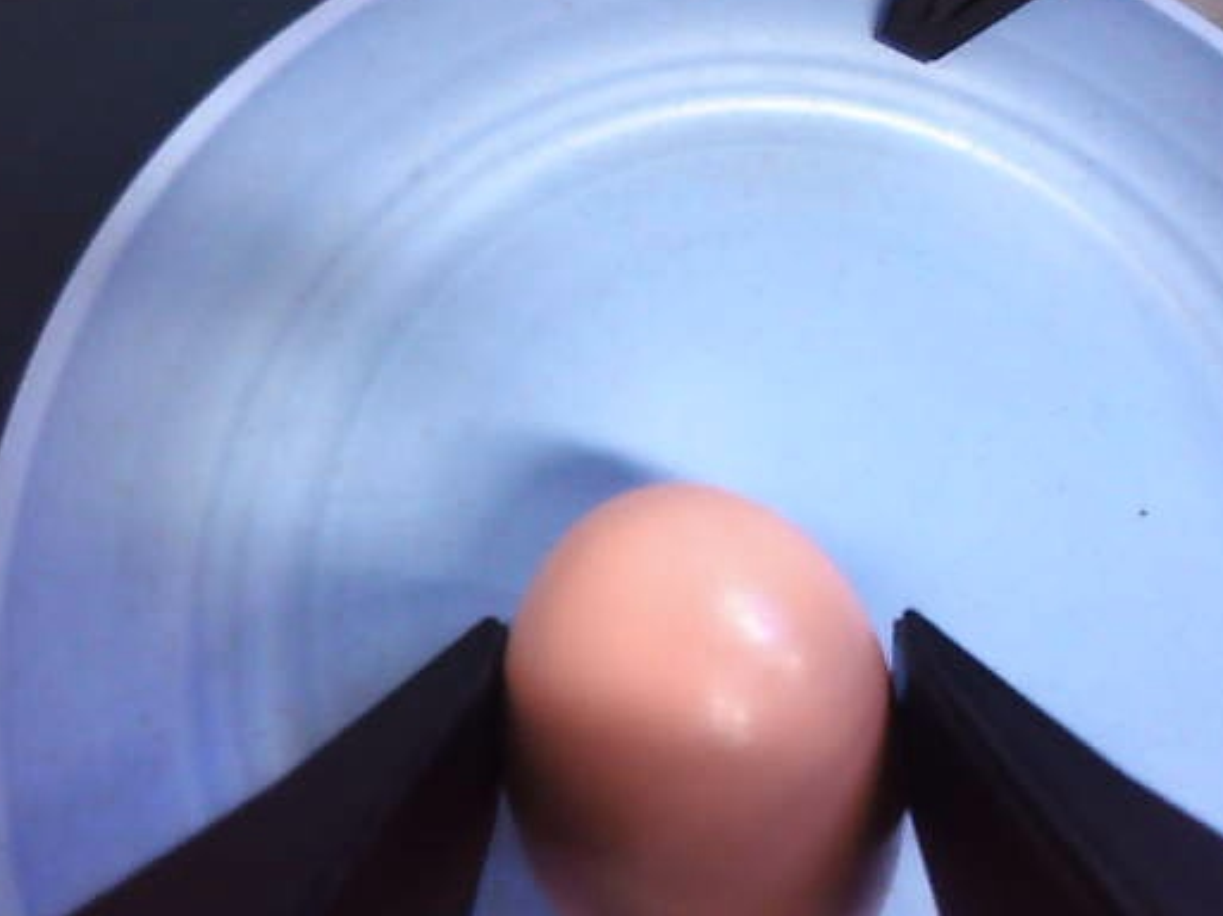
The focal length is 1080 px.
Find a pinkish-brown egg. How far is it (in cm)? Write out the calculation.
Position in the image: (699, 676)
Edges: (510, 728), (887, 714)
Span in the image = √((887 - 510)² + (728 - 714)²) = 377 px
True span ≈ 3.9 cm
Distance = focal length × true span / span in the image = 1080 × 3.9 / 377 = 11.2 cm
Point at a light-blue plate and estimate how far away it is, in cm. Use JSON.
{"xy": [582, 211], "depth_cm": 17.5}
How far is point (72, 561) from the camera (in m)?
0.13
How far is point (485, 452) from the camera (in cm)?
16.4
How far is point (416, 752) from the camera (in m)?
0.09
